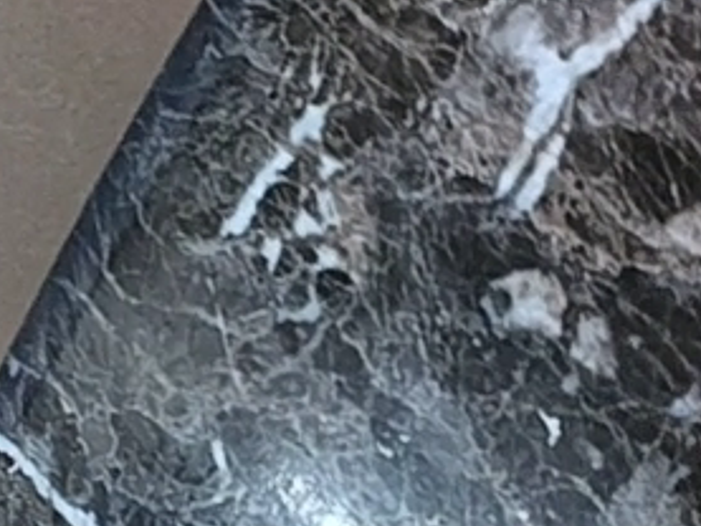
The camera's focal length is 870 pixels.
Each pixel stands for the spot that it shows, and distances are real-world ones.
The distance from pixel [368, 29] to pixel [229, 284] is 2.6 in.
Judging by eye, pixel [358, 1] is 7.4 in from the camera.
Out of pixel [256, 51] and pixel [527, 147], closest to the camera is pixel [527, 147].
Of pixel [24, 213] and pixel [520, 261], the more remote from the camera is pixel [24, 213].
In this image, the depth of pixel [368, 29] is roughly 7.3 in.
